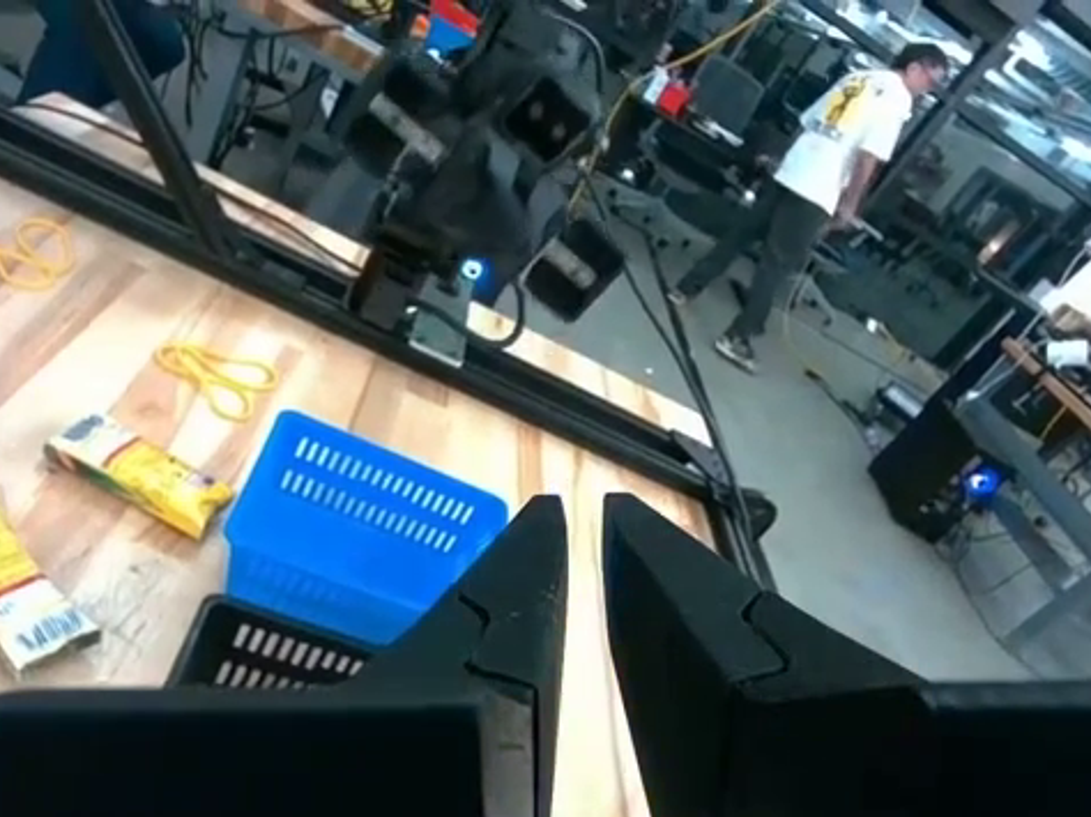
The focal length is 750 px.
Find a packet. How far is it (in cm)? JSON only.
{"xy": [95, 449], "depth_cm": 40.1}
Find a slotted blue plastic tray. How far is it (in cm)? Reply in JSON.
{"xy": [360, 530], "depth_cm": 47.7}
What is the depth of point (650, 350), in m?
3.209
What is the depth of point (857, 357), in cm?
463.4
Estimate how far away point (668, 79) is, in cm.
363.6
